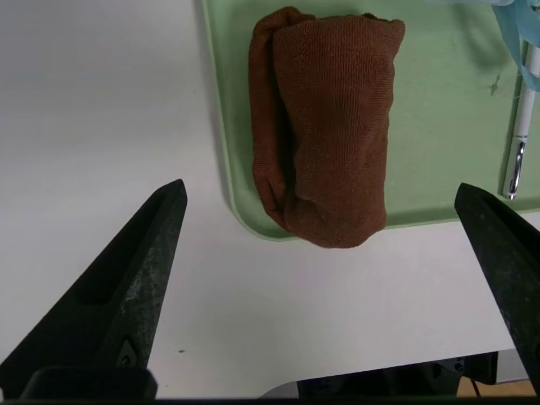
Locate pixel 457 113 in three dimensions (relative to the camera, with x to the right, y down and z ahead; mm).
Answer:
(133, -63, 248)

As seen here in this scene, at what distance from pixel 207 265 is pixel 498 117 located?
239 mm

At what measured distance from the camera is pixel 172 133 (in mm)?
248

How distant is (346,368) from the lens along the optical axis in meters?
0.32

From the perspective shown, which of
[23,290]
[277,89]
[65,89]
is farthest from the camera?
[23,290]

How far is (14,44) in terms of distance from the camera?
230 millimetres

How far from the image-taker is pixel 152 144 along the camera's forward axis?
9.85 inches

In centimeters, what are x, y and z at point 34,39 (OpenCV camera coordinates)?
(-14.4, -9.9, 22.9)

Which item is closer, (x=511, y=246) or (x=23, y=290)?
(x=511, y=246)

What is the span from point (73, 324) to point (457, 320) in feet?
1.04

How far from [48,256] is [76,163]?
0.247 feet

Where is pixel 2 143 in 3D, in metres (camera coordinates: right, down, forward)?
(-0.175, -0.039, 0.247)

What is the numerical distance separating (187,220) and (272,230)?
6.2cm

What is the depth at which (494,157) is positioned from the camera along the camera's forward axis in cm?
25.8

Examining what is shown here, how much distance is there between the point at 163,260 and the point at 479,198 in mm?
95

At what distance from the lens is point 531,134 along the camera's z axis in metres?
0.25

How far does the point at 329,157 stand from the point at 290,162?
4.3 cm

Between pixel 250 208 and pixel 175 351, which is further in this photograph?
pixel 175 351

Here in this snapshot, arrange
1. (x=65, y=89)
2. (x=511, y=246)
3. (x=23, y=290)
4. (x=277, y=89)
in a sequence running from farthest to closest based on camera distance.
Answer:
(x=23, y=290)
(x=65, y=89)
(x=277, y=89)
(x=511, y=246)

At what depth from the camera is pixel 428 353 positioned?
0.32 meters

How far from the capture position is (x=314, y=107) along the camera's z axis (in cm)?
18.0

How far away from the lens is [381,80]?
0.576 feet

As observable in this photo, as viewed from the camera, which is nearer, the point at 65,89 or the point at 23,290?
the point at 65,89
